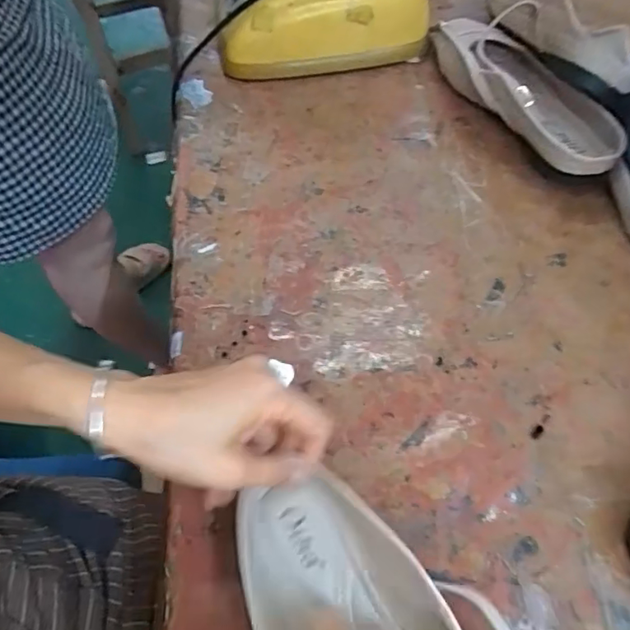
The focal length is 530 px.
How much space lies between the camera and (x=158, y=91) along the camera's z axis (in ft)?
5.444

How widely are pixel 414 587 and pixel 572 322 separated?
0.222 metres

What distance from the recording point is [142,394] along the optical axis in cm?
28.6

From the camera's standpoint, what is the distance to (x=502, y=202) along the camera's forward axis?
0.458 metres

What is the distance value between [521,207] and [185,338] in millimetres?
301

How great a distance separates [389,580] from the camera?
29.8 centimetres

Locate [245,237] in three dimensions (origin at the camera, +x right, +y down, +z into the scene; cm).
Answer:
(-5.8, -6.5, 44.5)

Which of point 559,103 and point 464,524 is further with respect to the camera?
point 559,103

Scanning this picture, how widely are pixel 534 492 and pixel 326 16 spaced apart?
1.469 ft

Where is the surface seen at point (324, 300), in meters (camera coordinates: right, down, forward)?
(0.008, -0.011, 0.411)

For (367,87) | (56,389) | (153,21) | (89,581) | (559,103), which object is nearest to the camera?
(56,389)

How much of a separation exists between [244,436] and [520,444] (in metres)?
0.182

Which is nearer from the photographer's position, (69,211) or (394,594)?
(394,594)

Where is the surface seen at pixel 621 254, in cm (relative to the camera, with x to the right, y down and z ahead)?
(24.5, -4.8, 42.2)

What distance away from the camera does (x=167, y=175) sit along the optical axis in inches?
60.59

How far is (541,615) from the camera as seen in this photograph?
30.0 cm

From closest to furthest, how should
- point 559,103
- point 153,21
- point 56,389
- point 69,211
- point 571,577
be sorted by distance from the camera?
point 56,389 → point 571,577 → point 559,103 → point 69,211 → point 153,21

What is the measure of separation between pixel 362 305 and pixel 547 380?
142 mm

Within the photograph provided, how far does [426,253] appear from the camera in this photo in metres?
0.432

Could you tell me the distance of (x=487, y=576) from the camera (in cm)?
30.9

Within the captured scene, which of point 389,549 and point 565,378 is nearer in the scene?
point 389,549

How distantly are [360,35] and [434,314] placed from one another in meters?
0.302

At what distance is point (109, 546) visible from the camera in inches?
15.17
